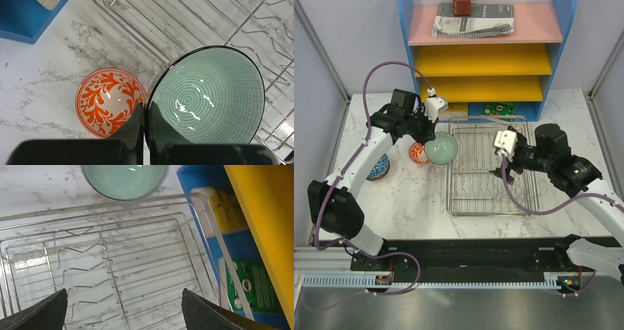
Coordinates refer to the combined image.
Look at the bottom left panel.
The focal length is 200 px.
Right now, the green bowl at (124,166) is 0.235 meters from the gripper tips.
